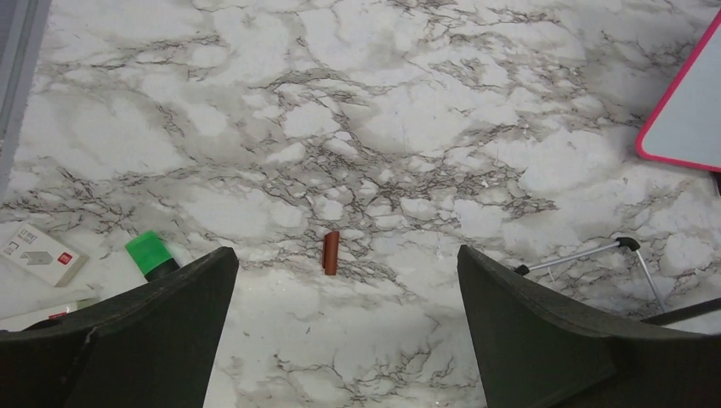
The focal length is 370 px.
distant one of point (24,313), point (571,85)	Point (571,85).
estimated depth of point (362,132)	39 cm.
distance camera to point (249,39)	40 cm.
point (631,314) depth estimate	40 cm.
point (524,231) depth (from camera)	40 cm.
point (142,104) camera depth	36 cm.
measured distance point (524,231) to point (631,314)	15 cm.
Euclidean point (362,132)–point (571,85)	28 cm.
